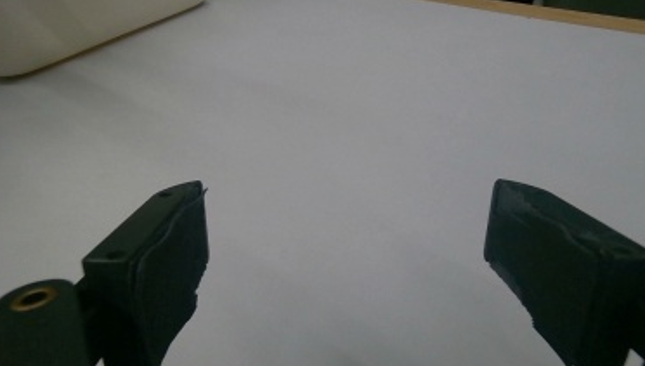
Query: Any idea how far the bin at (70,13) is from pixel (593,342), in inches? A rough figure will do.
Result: ~16 in
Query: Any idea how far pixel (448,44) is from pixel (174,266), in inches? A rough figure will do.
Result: ~13 in
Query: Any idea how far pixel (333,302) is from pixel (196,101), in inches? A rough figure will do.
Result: ~7 in
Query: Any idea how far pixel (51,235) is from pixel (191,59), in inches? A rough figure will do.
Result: ~8 in
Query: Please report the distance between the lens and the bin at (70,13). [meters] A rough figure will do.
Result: Looks like 0.31 m.
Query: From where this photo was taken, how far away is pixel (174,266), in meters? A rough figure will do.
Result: 0.08 m, roughly.
